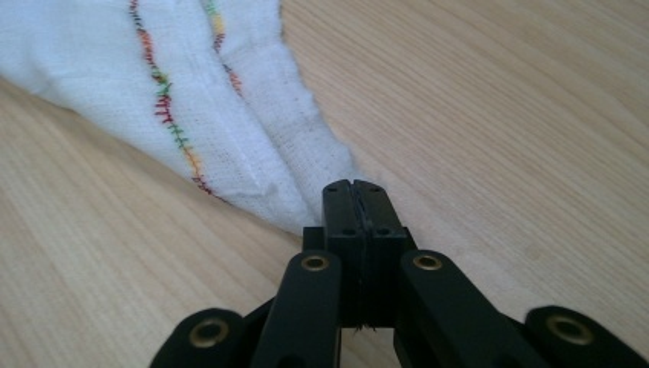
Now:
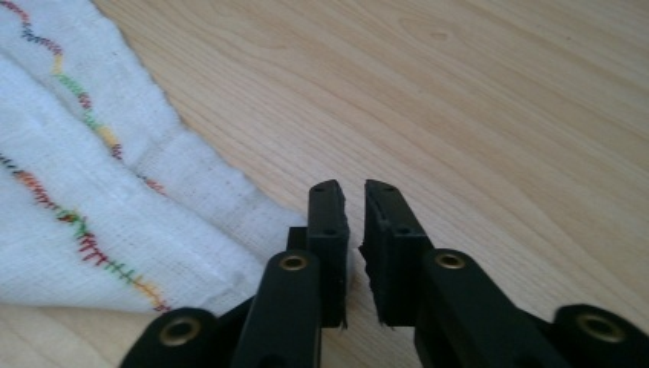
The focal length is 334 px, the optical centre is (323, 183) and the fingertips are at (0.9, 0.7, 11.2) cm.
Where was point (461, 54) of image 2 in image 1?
out of view
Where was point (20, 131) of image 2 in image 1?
[159, 1]
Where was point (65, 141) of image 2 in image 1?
[184, 21]
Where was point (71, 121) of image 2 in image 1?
[197, 7]
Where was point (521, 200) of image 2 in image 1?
[616, 108]
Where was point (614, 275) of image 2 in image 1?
out of view
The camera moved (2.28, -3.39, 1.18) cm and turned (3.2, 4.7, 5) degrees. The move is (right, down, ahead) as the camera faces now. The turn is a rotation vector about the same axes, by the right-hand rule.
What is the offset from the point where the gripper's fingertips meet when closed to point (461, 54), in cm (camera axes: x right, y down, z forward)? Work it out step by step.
Same point in image 1: out of view, so can't triangulate
Estimated depth ≈ 17.7 cm
Right of the camera = (x - centre x) × depth / focal length = (461 - 323) × 17.7 / 334 = 7.3 cm
Down from the camera = (y - centre y) × depth / focal length = (54 - 183) × 17.7 / 334 = -6.8 cm
Offset = (right, down, depth) - fingertips = (7.3, -6.8, 17.7) - (0.9, 0.7, 11.2) = (6.4, -7.5, 6.5) cm
If I closed now, would that point be between the fingertips? no
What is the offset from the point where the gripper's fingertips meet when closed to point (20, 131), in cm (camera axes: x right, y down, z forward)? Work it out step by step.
Same point in image 1: (159, 1)
Lens distortion: small
Without the rotation = (159, 1) rotated by (-3.2, -4.7, -5) degrees = (114, 33)
Parallax in y = 33 - 131 = -98 px
Pixels from centre = 33 - 183 = -150 px
Depth = (focal length × move down - pixels from centre × move ahead) / parallax = (334 × (-3.39) - (-150) × 1.18) / (-98) = (-1132.26 - (-177)) / (-98) = -955.26 / (-98) = 9.7 cm
Right of the camera = (x - centre x) × depth / focal length = (20 - 323) × 9.7 / 334 = -8.8 cm
Down from the camera = (y - centre y) × depth / focal length = (131 - 183) × 9.7 / 334 = -1.5 cm
Offset = (right, down, depth) - fingertips = (-8.8, -1.5, 9.7) - (0.9, 0.7, 11.2) = (-9.7, -2.2, -1.5) cm
If I closed now, would that point be between the fingertips? no
